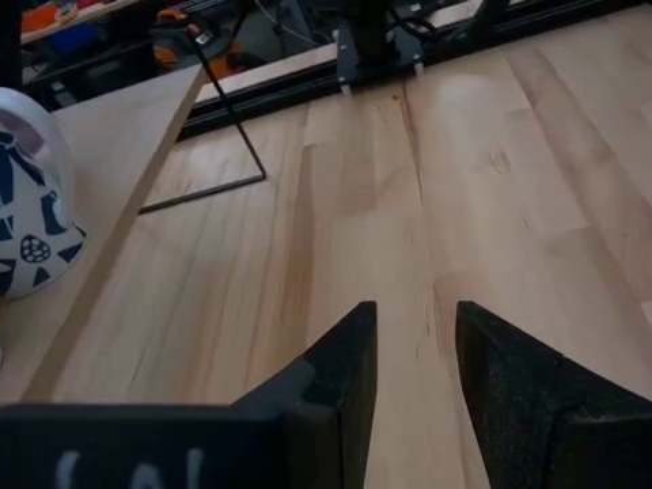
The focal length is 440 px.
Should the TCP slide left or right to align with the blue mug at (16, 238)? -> left
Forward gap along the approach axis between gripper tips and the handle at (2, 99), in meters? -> 0.124 m
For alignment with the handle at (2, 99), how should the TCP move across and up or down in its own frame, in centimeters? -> 19.4 cm left; 5.1 cm up
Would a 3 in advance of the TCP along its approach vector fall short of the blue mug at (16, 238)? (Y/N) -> Y
